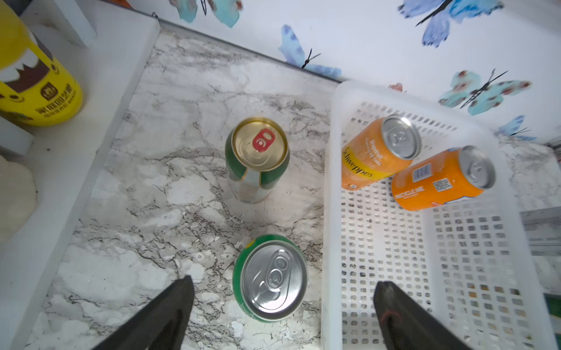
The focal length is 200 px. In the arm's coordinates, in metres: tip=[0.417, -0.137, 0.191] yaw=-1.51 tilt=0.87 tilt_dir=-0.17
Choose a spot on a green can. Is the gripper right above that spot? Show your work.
Green can: pixel (270, 278)
Going straight down, the gripper lands at: (262, 278)
Gap right in the image ≈ 0.006 m
Gap up in the image ≈ 0.000 m
Image right, in the arm's axes = (cos(yaw), sin(yaw)) = (cos(-1.51), sin(-1.51)) = (0.061, -0.998)
Image up, in the arm's axes = (-sin(yaw), cos(yaw)) = (0.998, 0.061)
Move = gap right · image right + gap up · image up = 0.006 · (0.061, -0.998) + 0.000 · (0.998, 0.061) = (0.000, -0.006) m
New position = tip + move = (0.417, -0.137) + (0.000, -0.006) = (0.417, -0.143) m
Length of the move = √(0.000² + (-0.006)²) = 0.006 m
Lined up (within 0.02 m)? 0.006 < 0.02, so yes
